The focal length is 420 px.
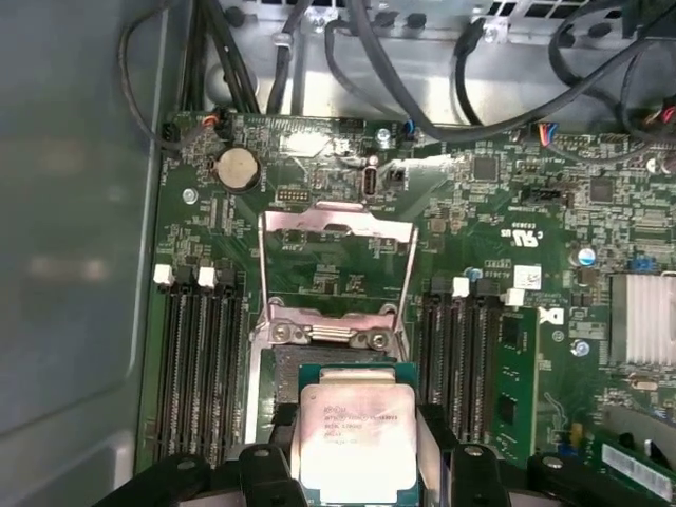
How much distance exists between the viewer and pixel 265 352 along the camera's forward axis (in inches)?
7.88

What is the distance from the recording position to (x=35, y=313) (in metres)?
0.133

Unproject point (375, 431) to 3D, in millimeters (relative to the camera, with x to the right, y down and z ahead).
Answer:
(15, 64, 155)

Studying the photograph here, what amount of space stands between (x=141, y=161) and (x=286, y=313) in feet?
0.325

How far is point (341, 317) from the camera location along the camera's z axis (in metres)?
0.201

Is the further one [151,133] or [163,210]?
[163,210]

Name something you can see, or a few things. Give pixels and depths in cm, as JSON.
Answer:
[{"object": "green motherboard", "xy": [496, 359], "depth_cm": 19.3}, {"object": "cpu cover", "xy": [339, 219], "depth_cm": 15.9}]

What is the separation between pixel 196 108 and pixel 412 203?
0.414 ft

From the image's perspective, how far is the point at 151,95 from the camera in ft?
0.658

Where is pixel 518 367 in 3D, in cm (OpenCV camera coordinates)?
(7.8, 4.6, 17.7)

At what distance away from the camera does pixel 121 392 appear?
189 mm

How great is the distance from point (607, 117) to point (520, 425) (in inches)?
6.49

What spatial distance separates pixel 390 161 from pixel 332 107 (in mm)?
47

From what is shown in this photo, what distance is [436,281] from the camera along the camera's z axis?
188 millimetres

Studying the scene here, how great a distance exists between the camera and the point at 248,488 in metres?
0.092

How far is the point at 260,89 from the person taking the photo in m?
0.229

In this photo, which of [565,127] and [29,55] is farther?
[565,127]
